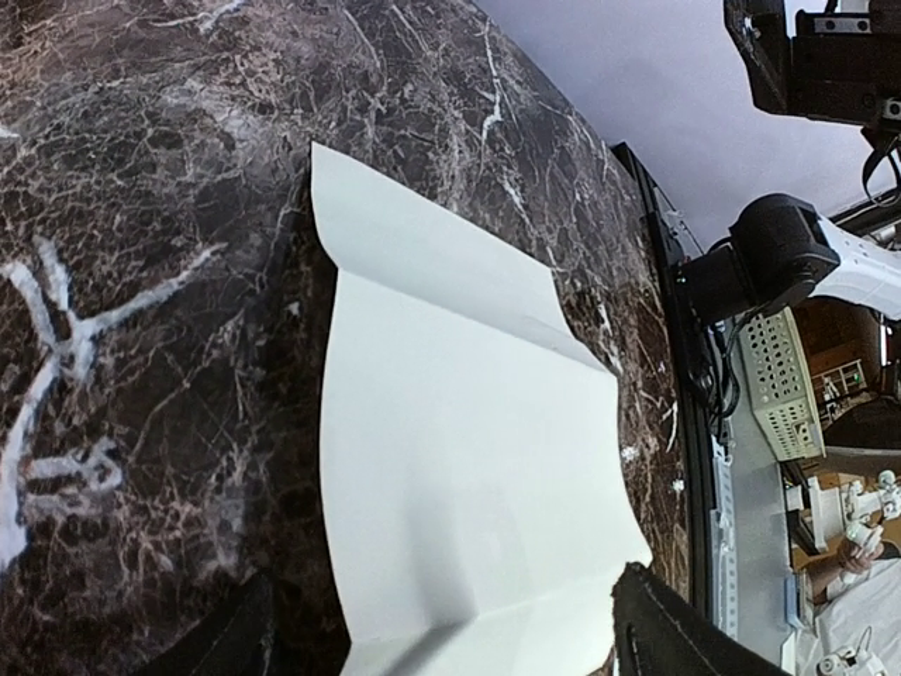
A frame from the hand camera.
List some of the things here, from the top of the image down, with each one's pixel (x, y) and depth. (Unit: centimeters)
beige plastic basket: [783, 402]; 51.6 cm
white folded paper: [479, 517]; 12.0 cm

